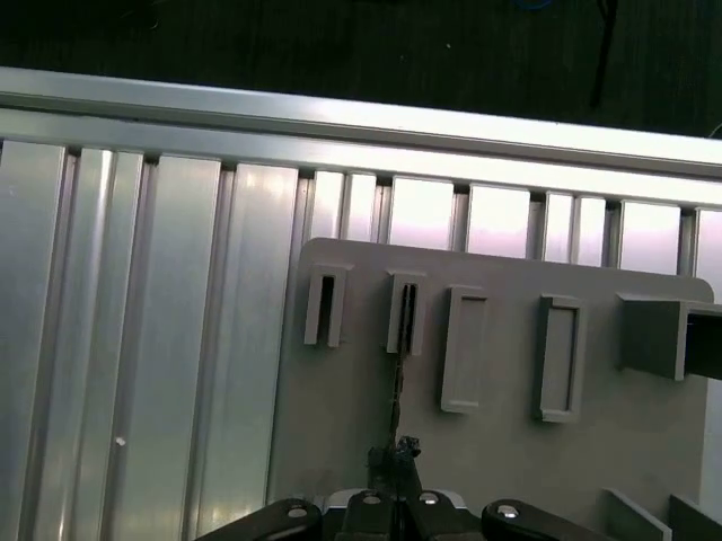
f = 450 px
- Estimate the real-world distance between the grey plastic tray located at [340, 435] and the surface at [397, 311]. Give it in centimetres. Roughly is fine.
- 7 cm.
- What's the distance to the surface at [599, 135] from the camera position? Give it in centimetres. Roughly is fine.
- 23 cm.
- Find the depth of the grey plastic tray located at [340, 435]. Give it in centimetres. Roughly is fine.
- 22 cm.
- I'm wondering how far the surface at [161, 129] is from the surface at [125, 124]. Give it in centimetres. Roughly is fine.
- 2 cm.
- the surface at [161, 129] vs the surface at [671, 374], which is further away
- The surface at [161, 129].
